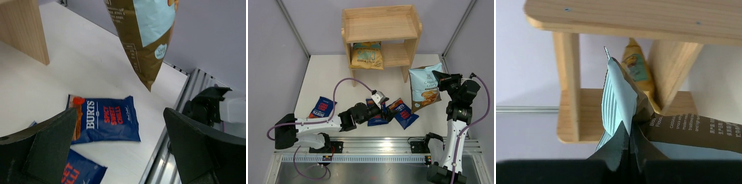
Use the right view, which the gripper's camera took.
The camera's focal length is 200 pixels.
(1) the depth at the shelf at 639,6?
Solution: It's 0.331 m away.
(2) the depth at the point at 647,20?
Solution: It's 0.308 m away.
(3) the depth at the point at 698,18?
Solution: It's 0.335 m away.
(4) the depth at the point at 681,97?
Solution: It's 0.737 m away.
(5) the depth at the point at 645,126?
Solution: It's 0.149 m away.
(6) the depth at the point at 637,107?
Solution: It's 0.144 m away.
